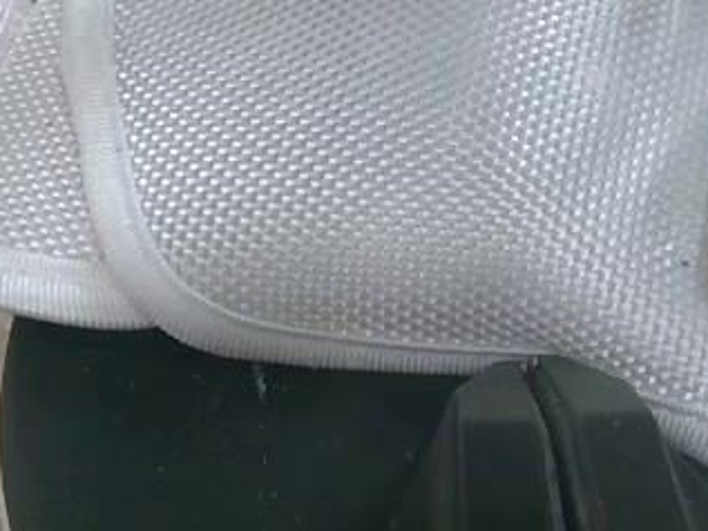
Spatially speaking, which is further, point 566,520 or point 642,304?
point 642,304

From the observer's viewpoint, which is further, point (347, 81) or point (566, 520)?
point (347, 81)

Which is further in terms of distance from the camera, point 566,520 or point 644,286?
point 644,286

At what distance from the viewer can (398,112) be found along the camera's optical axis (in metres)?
0.10

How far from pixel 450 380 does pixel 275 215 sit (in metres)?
0.03

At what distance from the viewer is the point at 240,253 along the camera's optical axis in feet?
0.33

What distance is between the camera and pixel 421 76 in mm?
106

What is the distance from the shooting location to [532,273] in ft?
0.31

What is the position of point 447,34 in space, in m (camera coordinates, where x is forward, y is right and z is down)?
(0.108, 0.012, -0.028)

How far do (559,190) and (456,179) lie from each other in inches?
0.46

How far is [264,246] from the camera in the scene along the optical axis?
10.0cm

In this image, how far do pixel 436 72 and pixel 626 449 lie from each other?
0.06 metres

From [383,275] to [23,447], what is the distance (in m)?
0.05

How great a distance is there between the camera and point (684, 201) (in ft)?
0.33

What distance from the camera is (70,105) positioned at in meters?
0.12

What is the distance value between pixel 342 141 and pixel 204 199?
1.7 cm

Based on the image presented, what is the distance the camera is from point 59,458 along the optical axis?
3.99 inches

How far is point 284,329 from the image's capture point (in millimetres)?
98

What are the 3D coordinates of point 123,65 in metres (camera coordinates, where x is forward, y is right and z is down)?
(0.115, -0.028, -0.024)

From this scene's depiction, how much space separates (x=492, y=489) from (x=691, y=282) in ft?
0.15

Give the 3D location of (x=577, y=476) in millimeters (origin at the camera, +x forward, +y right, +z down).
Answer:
(64, 17, 16)
